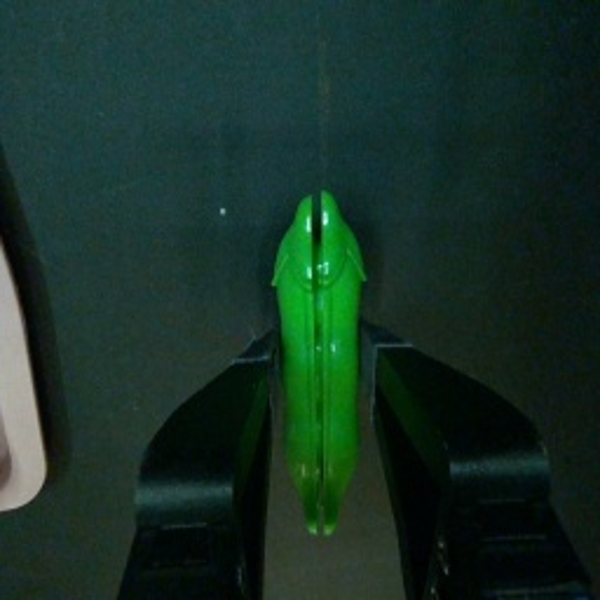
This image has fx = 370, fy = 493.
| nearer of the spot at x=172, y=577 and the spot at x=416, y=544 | the spot at x=172, y=577 |
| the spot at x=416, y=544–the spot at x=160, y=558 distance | 6.8 cm |
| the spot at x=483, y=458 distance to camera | 7.2 cm |
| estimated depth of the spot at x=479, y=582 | 6.4 cm |
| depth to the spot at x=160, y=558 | 6.7 cm |
